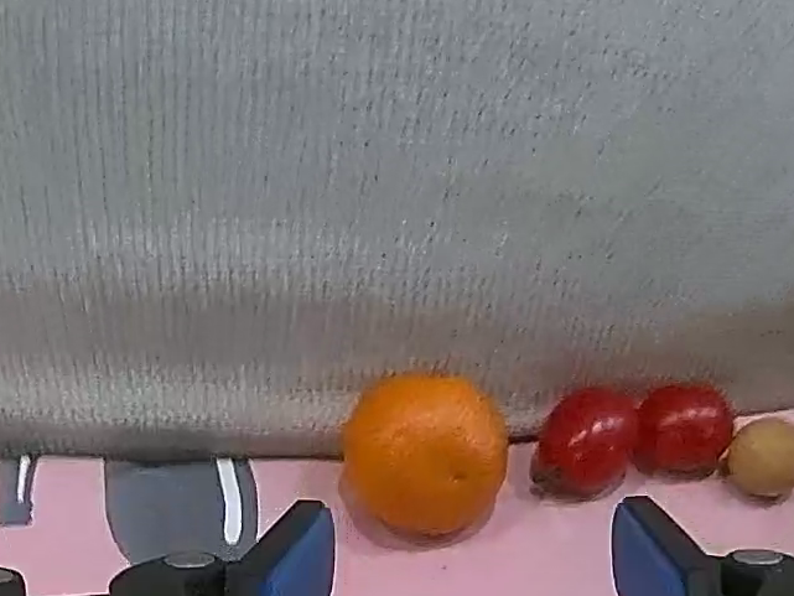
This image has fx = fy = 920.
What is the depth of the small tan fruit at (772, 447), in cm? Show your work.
Real size ≈ 2.7 cm
Edges: (748, 497), (786, 420)
Apparent size = √((786 − 748)² + (497 − 420)²) = 86 px
Distance from the camera = focal length × real size ÷ apparent size = 920 × 2.7 ÷ 86 = 28.9 cm
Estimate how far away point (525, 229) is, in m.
0.245
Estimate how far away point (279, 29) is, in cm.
20.0
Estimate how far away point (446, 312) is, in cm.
25.3
